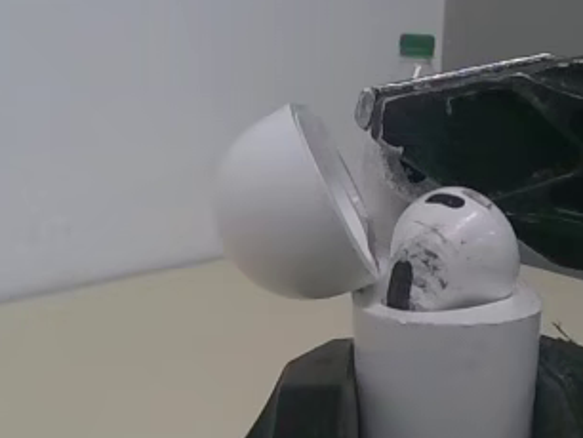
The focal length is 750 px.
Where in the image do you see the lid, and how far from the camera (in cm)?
(290, 206), 7.7 cm

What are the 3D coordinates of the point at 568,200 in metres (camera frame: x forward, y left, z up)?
(0.086, -0.033, 0.002)

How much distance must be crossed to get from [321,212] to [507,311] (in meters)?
0.022

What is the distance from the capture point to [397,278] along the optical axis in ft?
0.255

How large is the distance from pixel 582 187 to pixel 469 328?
1.02 inches

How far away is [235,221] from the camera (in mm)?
80

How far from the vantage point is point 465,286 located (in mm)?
75

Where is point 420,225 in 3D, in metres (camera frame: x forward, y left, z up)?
(0.078, -0.013, -0.001)

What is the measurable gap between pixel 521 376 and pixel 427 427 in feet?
0.036

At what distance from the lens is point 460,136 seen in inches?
3.36

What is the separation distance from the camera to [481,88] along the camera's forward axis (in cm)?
8.4

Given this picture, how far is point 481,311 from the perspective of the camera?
0.243 ft

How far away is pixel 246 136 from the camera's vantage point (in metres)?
0.083

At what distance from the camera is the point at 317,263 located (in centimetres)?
7.8
